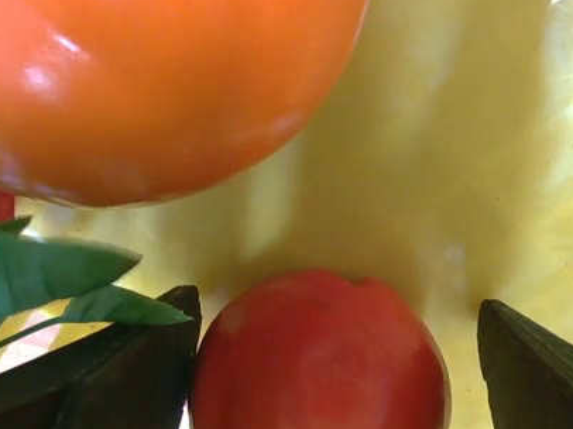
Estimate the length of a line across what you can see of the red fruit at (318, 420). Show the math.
Real span: about 5.7 cm
Edge pixels: (192, 420), (448, 420)
Span in pixels = 448 - 192 = 256 px
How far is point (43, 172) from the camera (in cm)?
6.9
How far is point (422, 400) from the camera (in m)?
0.118
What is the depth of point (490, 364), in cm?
13.1
